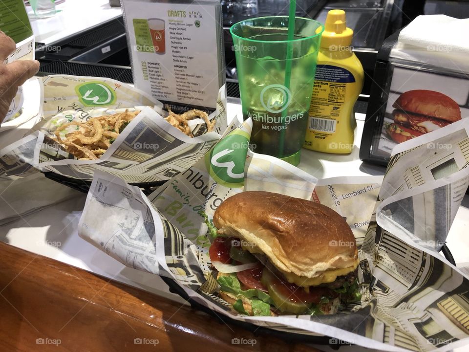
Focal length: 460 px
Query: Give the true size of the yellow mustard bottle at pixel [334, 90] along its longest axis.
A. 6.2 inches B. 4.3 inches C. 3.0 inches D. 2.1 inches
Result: A.
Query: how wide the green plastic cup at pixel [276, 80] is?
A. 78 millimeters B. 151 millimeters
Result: A.
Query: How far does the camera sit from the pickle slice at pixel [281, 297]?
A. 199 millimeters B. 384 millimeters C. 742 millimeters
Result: B.
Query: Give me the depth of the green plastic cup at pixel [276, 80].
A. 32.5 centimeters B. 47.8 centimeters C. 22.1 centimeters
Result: B.
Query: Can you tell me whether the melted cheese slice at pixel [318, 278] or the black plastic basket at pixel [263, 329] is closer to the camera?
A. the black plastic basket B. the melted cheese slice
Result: A.
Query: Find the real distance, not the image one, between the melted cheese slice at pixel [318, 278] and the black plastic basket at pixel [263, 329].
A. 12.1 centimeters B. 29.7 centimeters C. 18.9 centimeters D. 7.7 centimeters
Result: D.
